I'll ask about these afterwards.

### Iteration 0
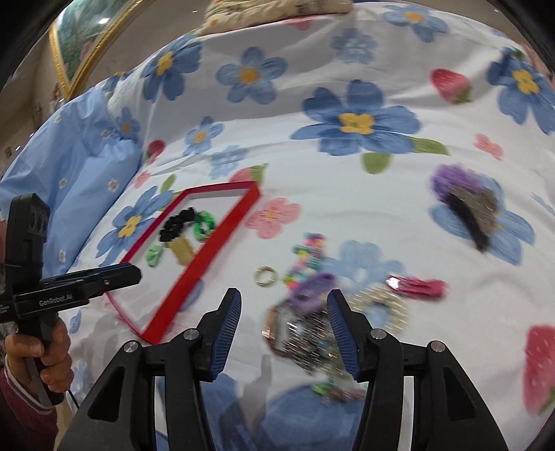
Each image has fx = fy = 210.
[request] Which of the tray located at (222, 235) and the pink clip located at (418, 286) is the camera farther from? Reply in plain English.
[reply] the tray

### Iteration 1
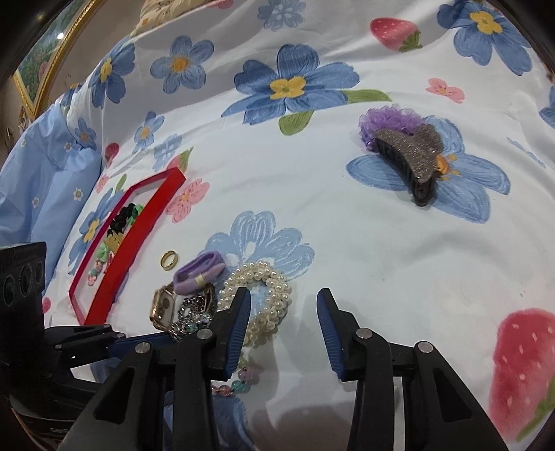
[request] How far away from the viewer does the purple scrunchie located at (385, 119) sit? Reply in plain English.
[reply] Estimated at 18.7 cm.

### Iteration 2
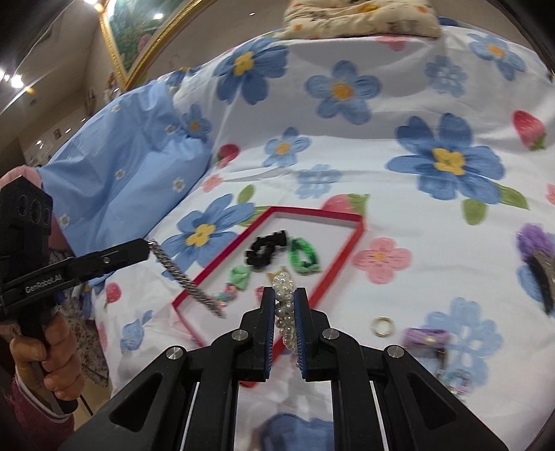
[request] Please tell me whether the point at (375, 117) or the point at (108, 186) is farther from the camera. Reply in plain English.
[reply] The point at (108, 186).

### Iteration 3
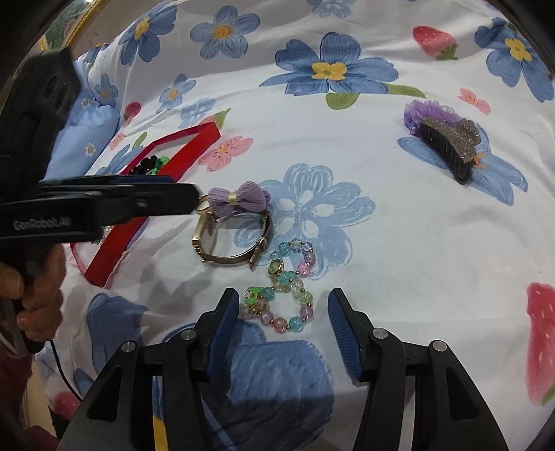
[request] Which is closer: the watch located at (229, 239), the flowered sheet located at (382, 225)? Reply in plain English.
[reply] The flowered sheet, it seems.
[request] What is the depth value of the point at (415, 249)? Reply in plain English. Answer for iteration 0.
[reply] The camera is 19.5 cm from the point at (415, 249).
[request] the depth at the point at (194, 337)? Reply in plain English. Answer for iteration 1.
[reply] Depth: 7.5 cm.
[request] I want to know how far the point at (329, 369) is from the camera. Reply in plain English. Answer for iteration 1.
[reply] The point at (329, 369) sits about 10.5 cm away.
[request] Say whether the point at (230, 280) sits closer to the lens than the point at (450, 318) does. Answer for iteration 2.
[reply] no
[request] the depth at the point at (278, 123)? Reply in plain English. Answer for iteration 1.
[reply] 28.6 cm from the camera.
